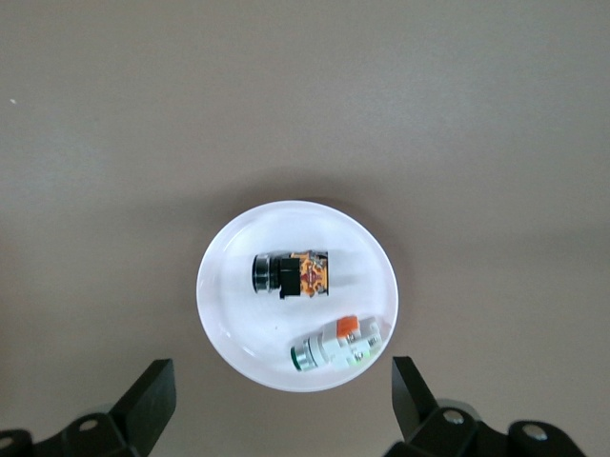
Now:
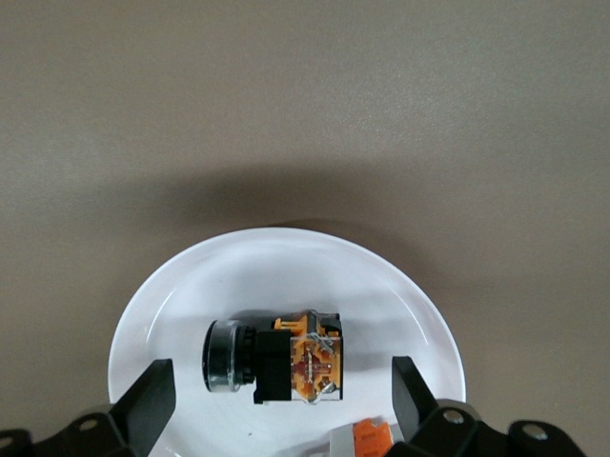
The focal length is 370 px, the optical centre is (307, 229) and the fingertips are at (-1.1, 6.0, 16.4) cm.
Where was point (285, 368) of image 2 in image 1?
[296, 276]
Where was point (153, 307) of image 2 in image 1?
[221, 250]
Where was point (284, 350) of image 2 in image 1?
[296, 266]
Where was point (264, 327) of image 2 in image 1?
[285, 256]
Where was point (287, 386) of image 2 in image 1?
[297, 286]
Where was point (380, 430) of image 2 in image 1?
[352, 320]
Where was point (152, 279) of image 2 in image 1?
[220, 233]
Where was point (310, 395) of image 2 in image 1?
[310, 293]
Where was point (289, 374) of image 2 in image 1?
[298, 280]
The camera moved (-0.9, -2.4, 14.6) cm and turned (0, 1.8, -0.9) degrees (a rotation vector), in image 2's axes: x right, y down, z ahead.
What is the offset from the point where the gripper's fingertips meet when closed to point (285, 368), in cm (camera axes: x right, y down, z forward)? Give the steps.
Same point in image 1: (296, 276)
Lens distortion: small
With the camera's turn undone = (296, 276) rotated by (0, -1.8, 0.9) degrees = (284, 276)
Shift in y = 276 − 368 = -92 px
Pixels from centre = 276 − 229 = 47 px
Depth = (focal length × move down − pixels from centre × move ahead) ÷ shift = (370 × (-2.4) − 47 × 14.6) ÷ (-92) = (-888 − 686.2) ÷ (-92) = -1574.2 ÷ (-92) = 17.1 cm
Right of the camera = (x − centre x) × depth ÷ focal length = (285 − 307) × 17.1 ÷ 370 = -1.0 cm
Down from the camera = (y − centre y) × depth ÷ focal length = (368 − 229) × 17.1 ÷ 370 = 6.4 cm
From the fingertips = (right, down, depth) − fingertips = (-1.0, 6.4, 17.1) − (-1.1, 6.0, 16.4) = (0.1, 0.4, 0.7) cm
Between the fingers? maybe
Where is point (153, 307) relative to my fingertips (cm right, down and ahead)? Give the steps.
Same point in image 1: (221, 250)
Lens distortion: small
With the camera's turn undone = (221, 250) rotated by (0, -1.8, 0.9) degrees = (208, 249)
Shift in y = 249 − 307 = -58 px
Pixels from centre = 249 − 229 = 20 px
Depth = (focal length × move down − pixels from centre × move ahead) ÷ shift = (370 × (-2.4) − 20 × 14.6) ÷ (-58) = (-888 − 292) ÷ (-58) = -1180 ÷ (-58) = 20.3 cm
Right of the camera = (x − centre x) × depth ÷ focal length = (153 − 307) × 20.3 ÷ 370 = -8.4 cm
Down from the camera = (y − centre y) × depth ÷ focal length = (307 − 229) × 20.3 ÷ 370 = 4.3 cm
From the fingertips = (right, down, depth) − fingertips = (-8.4, 4.3, 20.3) − (-1.1, 6.0, 16.4) = (-7.3, -1.7, 3.9) cm
Between the fingers? no
